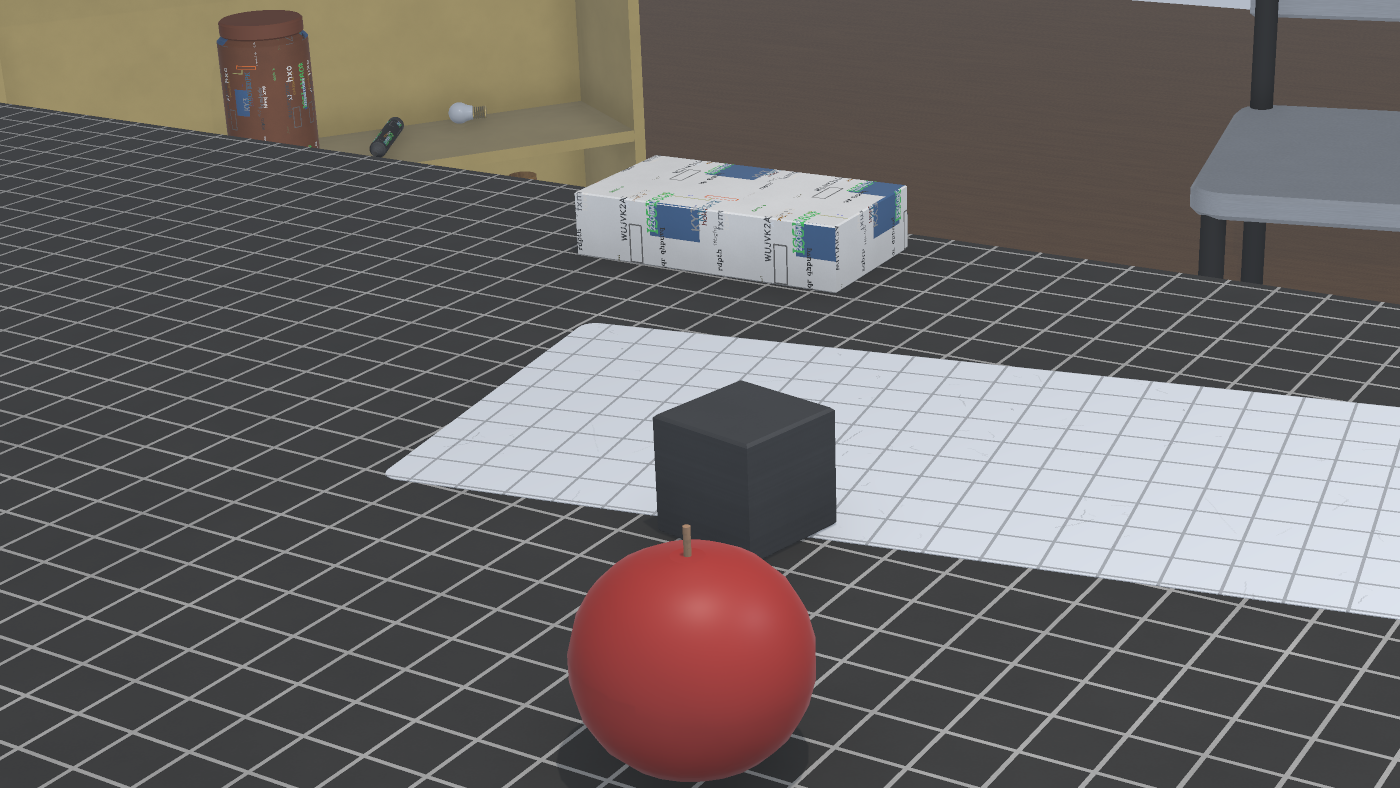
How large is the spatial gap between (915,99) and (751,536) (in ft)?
13.15

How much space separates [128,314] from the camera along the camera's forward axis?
1.17 metres

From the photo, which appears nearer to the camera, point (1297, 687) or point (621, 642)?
point (621, 642)

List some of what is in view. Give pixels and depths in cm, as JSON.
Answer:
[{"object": "box", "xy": [743, 222], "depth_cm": 117.4}]

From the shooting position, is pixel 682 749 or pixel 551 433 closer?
pixel 682 749

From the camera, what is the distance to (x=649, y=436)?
984 millimetres

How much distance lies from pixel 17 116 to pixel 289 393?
65.7 cm

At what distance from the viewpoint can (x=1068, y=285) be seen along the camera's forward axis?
1157 mm

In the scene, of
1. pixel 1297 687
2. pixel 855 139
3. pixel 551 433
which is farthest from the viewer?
pixel 855 139

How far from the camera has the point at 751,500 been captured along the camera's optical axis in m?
0.85

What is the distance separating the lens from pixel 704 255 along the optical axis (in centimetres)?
119.4

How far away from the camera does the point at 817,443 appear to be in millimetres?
868

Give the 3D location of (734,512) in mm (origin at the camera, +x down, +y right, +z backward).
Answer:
(46, 13, -853)

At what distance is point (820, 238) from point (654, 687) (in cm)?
51.6

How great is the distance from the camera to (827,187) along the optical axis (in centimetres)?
121.5

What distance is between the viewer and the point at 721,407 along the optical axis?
0.88 m

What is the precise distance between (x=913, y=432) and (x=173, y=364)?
1.238 ft

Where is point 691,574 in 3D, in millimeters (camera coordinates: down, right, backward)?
(56, -3, -686)
